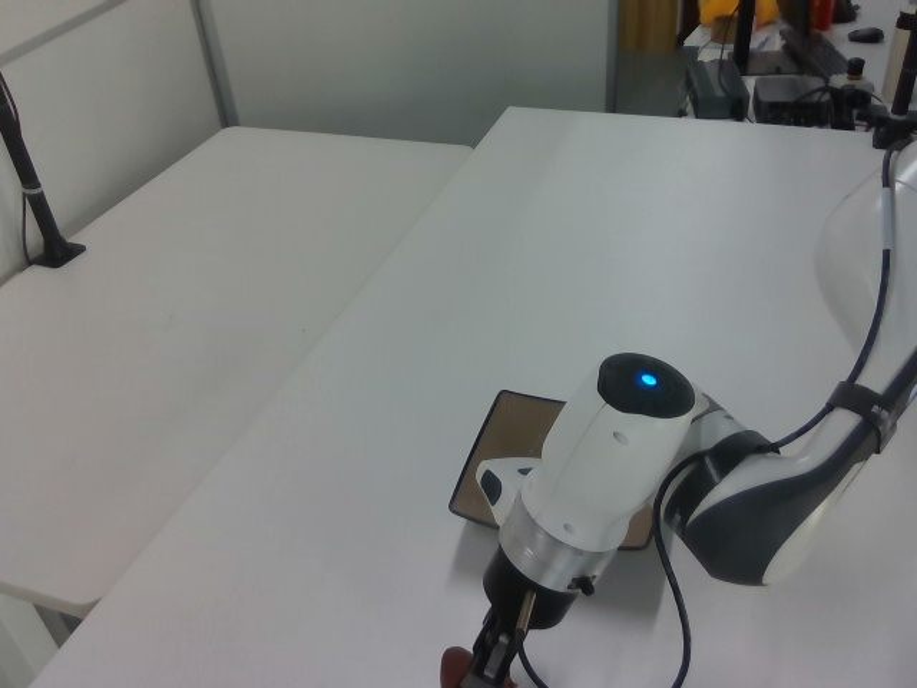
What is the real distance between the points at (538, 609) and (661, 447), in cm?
17.7
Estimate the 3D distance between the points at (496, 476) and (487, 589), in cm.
9.1
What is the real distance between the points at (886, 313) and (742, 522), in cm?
19.2
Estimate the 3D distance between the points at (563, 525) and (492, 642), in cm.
13.7
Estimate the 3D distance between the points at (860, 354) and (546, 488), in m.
0.259
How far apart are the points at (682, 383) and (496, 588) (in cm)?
22.4
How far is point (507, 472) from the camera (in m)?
0.708
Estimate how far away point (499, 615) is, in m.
0.693
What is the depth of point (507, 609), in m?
0.686
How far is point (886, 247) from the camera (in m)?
0.656
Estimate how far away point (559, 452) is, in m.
0.620
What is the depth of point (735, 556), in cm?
61.4
